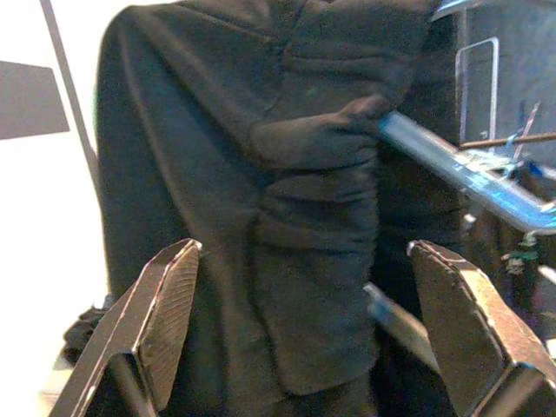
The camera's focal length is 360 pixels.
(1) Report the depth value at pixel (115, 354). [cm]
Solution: 6.5 centimetres
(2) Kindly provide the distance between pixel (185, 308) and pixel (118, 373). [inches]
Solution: 1.1 inches
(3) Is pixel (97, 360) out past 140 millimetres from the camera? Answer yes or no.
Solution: no
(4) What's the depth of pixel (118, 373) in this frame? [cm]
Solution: 6.5 centimetres
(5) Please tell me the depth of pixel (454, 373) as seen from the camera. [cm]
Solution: 8.0 centimetres
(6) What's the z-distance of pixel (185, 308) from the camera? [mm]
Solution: 91 millimetres
